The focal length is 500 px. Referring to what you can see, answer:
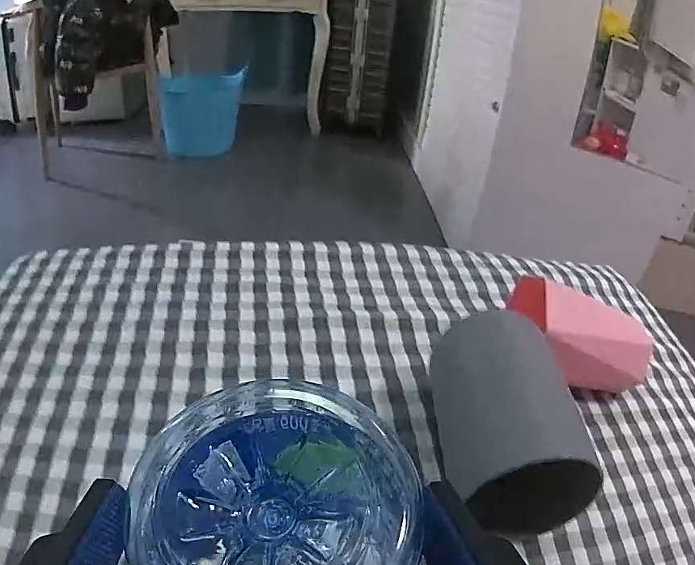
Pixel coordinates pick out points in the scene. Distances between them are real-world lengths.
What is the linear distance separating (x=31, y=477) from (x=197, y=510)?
0.17m

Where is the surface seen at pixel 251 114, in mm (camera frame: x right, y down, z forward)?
(-455, -854, 2379)

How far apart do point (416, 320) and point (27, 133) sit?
8.305 feet

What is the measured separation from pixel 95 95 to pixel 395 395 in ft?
7.92

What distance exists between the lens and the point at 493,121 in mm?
1146

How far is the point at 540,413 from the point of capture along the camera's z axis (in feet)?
0.64

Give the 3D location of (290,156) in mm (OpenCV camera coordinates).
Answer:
(-221, -516, 1983)

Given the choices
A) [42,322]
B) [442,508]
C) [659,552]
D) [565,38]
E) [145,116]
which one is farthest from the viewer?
[145,116]

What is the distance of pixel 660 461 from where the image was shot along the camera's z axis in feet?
0.88

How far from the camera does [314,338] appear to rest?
31.1 centimetres

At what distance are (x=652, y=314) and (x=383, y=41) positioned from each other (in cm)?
193.1

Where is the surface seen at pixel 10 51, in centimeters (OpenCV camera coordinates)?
(-158.2, -124.3, 187.6)

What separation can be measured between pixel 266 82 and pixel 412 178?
1030 mm

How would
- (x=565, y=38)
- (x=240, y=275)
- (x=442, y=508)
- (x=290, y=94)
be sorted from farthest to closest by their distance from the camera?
(x=290, y=94)
(x=565, y=38)
(x=240, y=275)
(x=442, y=508)

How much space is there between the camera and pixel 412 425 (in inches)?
10.46

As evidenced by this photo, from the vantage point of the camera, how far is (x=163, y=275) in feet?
1.13

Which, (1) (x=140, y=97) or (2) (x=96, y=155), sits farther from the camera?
(1) (x=140, y=97)

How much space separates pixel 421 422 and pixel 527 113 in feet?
3.36

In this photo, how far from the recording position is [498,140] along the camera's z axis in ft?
3.69

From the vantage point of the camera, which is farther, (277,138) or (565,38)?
(277,138)

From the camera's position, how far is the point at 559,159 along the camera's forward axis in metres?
1.15

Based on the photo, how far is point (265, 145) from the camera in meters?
2.07
